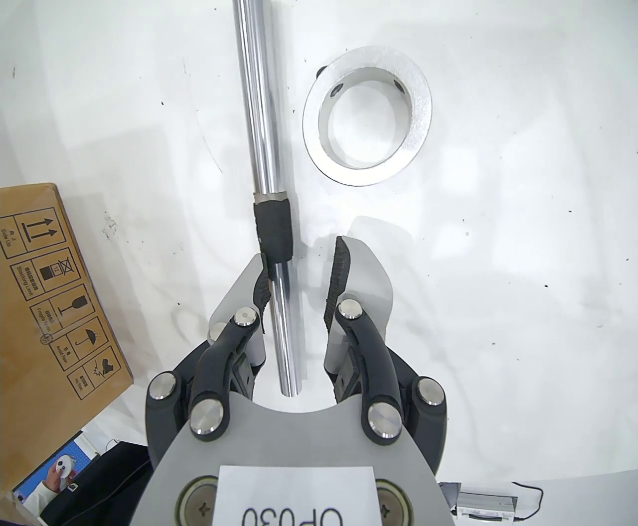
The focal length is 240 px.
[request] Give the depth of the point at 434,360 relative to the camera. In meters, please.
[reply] Somewhere near 0.134 m.
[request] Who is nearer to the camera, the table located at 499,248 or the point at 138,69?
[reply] Pretty sure it's the table located at 499,248.
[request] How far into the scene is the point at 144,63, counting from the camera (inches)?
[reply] 5.2 in from the camera.
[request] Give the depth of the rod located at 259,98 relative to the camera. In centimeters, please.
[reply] Roughly 10.6 cm from the viewpoint.
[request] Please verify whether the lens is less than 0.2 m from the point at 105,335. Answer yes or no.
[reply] no
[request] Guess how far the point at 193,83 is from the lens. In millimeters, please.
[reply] I'd estimate 126 mm.
